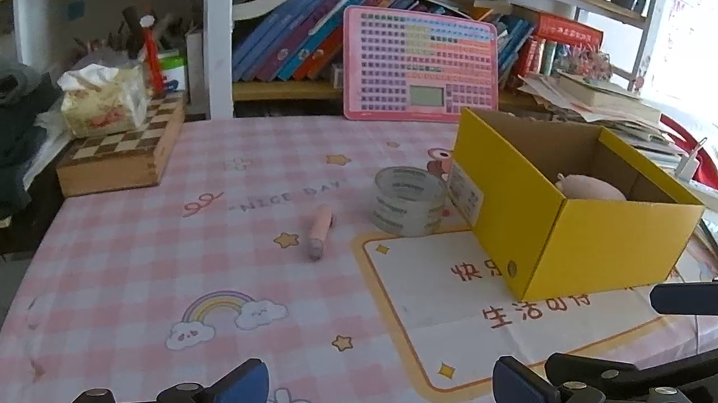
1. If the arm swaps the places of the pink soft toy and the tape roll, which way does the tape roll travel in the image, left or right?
right
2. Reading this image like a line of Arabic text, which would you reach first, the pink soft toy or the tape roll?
the pink soft toy
